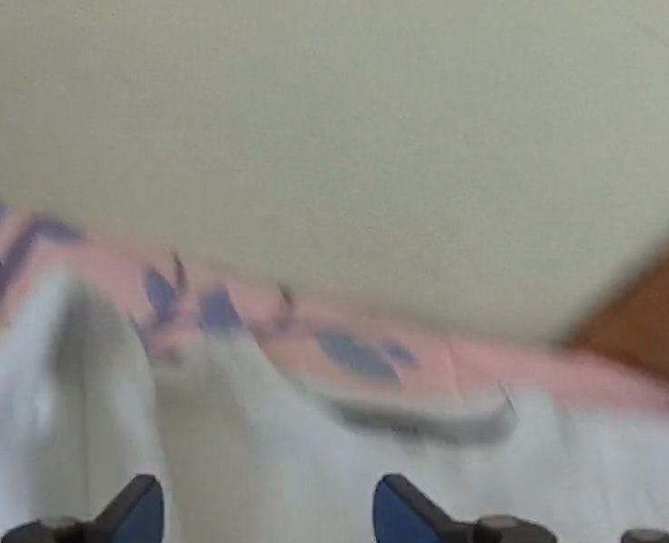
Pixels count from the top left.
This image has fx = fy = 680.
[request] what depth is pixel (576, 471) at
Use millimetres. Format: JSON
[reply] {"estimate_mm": 354}
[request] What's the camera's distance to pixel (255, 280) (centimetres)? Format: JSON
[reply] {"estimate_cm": 38.8}
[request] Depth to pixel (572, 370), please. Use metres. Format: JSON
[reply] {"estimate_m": 0.430}
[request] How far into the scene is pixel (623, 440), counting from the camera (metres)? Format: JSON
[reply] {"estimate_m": 0.393}
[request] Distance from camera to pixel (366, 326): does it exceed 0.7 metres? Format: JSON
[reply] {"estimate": false}
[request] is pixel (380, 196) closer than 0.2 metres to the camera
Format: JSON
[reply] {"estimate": false}
